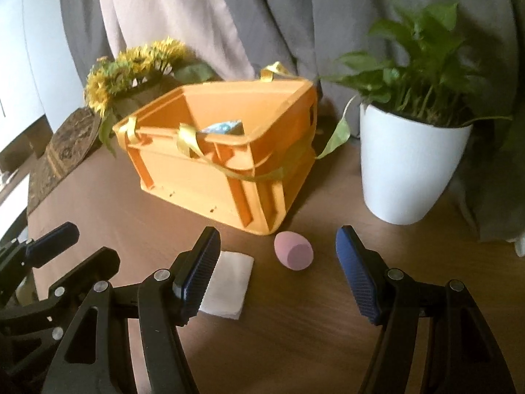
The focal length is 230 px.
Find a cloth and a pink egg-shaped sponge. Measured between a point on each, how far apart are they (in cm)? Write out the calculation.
Cloth: at (228, 284), depth ≈ 22.5 cm
Pink egg-shaped sponge: at (293, 250), depth ≈ 22.6 cm
Difference across the image ≈ 8.4 cm
Depth difference = 22.6 − 22.5 = 0.1 cm
Total distance = √(difference across the image² + depth difference²) = √(8.4² + 0.1²) = 8.4 cm
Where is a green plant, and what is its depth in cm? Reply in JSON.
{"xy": [430, 54], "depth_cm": 13.3}
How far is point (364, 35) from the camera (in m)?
0.261
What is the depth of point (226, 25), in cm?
44.3
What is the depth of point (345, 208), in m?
0.303
